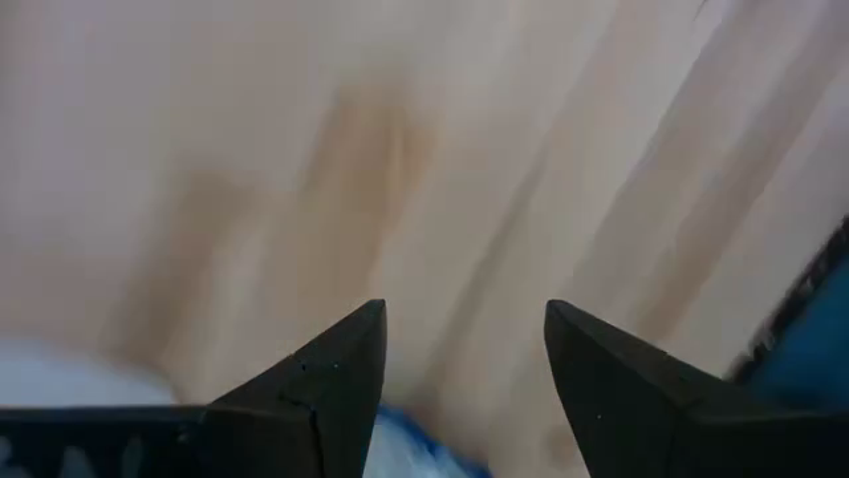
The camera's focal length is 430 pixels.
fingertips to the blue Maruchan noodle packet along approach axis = 53 mm
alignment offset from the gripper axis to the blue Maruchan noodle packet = 19 mm left, 102 mm down
